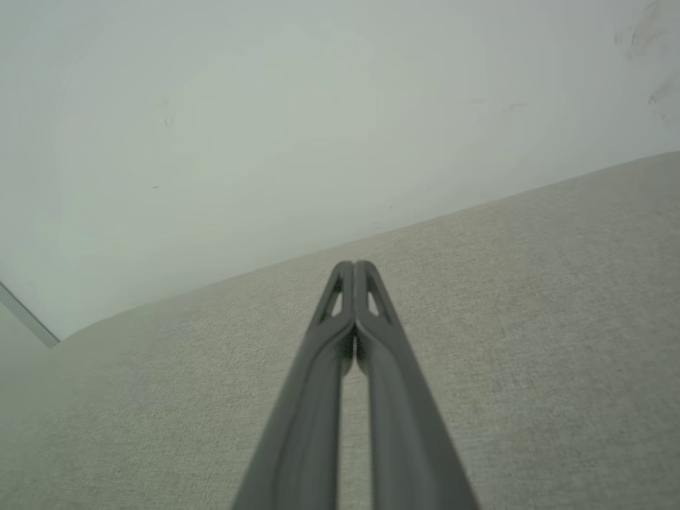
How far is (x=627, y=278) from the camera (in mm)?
238

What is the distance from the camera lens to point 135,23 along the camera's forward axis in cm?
53.3

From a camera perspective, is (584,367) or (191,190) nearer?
(584,367)

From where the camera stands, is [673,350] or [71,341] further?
[71,341]

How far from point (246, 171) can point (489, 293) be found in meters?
0.495

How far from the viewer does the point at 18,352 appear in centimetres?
90.5

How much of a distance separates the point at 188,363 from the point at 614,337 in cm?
37.7

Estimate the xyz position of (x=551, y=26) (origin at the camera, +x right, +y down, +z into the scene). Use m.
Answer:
(0.291, -0.315, 0.453)

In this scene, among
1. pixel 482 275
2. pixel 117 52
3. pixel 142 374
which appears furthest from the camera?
pixel 117 52

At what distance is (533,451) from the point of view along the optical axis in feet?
0.572

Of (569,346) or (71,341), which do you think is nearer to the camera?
(569,346)

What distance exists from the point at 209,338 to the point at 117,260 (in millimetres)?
543

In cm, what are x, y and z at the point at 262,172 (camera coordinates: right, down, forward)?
(-14.0, -14.9, 62.9)

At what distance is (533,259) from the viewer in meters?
0.294

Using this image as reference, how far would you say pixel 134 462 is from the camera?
11.06 inches

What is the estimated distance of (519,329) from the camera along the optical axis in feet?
0.785

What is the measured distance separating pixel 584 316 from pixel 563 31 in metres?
0.441

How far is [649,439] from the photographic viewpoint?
0.158 meters

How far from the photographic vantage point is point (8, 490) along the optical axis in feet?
1.032

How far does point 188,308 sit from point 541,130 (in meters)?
0.598

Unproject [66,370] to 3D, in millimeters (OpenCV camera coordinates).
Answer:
(-390, 165, 494)

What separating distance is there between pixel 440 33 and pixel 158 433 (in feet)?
1.917

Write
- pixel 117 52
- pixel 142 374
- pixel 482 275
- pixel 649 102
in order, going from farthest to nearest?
pixel 117 52
pixel 649 102
pixel 142 374
pixel 482 275
